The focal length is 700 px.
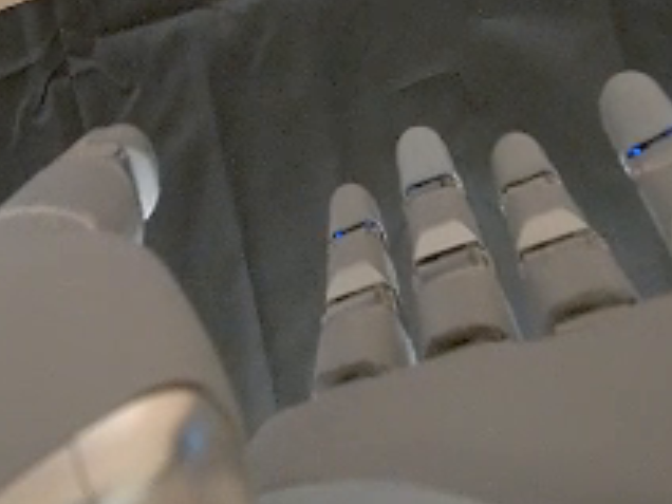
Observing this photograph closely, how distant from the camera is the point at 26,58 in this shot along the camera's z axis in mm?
528

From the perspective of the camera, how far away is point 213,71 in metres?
0.526

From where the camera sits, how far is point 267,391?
56.1 centimetres

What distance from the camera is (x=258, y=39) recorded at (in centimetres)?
52.2

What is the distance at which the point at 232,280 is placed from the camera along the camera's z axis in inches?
21.59

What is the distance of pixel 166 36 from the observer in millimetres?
523

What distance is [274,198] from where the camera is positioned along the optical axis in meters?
0.538

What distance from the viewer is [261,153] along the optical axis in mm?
534

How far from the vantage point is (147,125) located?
53.5 centimetres
